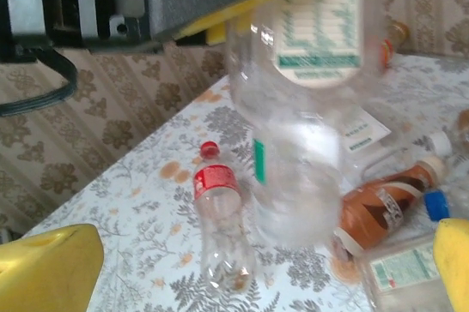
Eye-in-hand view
**The red-capped bottle located at (217, 222), left or right of the fingertips, and how much?
A: left: 6.3 centimeters
B: right: 6.3 centimeters**
A: left: 6.3 centimeters

**how far do I still have to push forward to be even with the red-capped bottle located at (217, 222)
A: 14.0 centimeters
B: 58.8 centimeters
C: 28.7 centimeters**
C: 28.7 centimeters

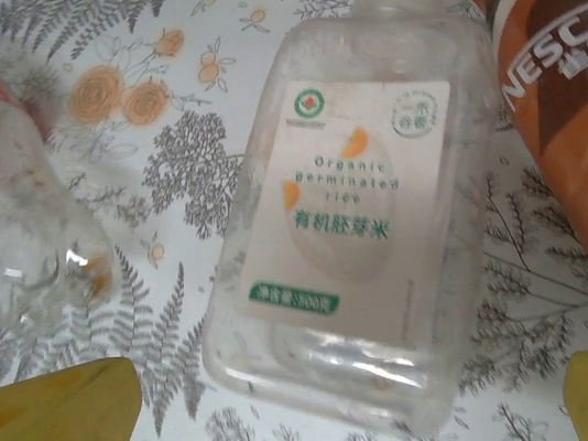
**The brown bottle located at (586, 100), left or right of the fingertips, and how much?
A: left: 6.8 centimeters
B: right: 6.8 centimeters**
B: right: 6.8 centimeters

**how far do I still have to push forward to be even with the brown bottle located at (586, 100)
A: 2.7 centimeters
B: 5.4 centimeters
C: 10.9 centimeters**
B: 5.4 centimeters

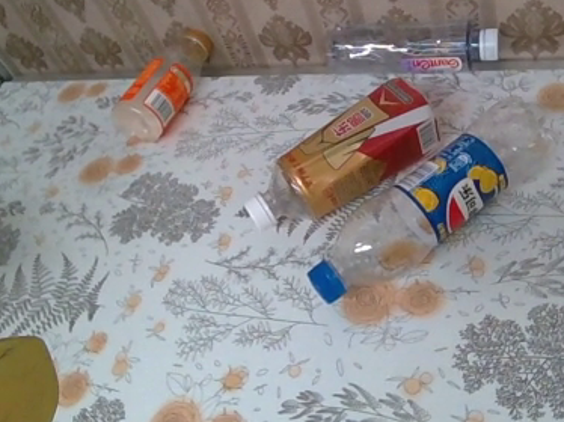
**The gold-and-red-label bottle located at (358, 145), left or right of the fingertips, and how much? Measure in centimeters.**
right: 1.8 centimeters

**how far do I still have to push forward to be even with the gold-and-red-label bottle located at (358, 145)
A: 65.9 centimeters
B: 38.1 centimeters
C: 12.7 centimeters
D: 22.0 centimeters**
B: 38.1 centimeters

